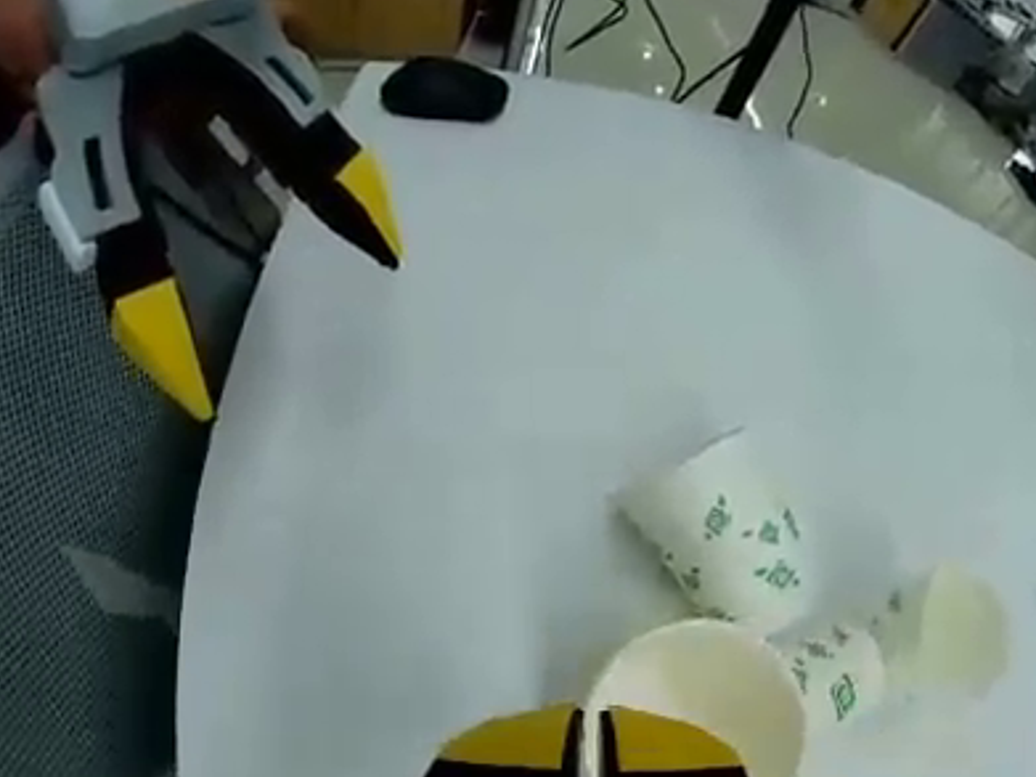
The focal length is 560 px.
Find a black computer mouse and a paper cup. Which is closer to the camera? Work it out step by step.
Black computer mouse: pixel (451, 88), depth ~ 34.9 cm
Paper cup: pixel (727, 537), depth ~ 21.4 cm
Comparison: 21.4 < 34.9
Closer: paper cup
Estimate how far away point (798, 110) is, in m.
1.92
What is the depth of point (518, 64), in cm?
146.5
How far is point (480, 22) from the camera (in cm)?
157.7
